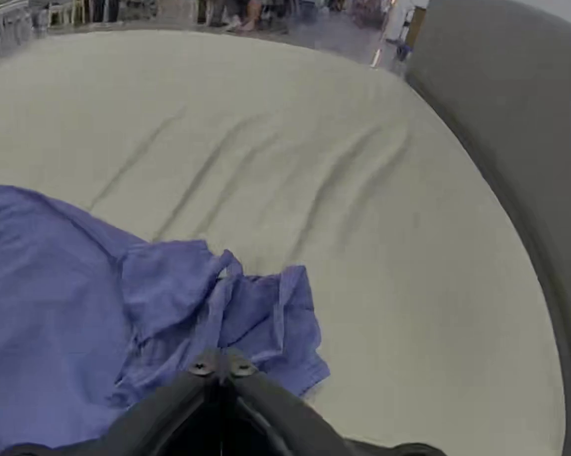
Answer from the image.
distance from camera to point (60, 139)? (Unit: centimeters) 37.7 cm
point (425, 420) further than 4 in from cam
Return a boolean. true
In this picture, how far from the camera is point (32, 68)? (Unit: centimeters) 58.4 cm
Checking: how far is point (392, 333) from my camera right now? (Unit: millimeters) 305 mm
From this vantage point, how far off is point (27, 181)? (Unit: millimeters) 300 mm
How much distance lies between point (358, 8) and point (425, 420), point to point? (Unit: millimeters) 7680 mm
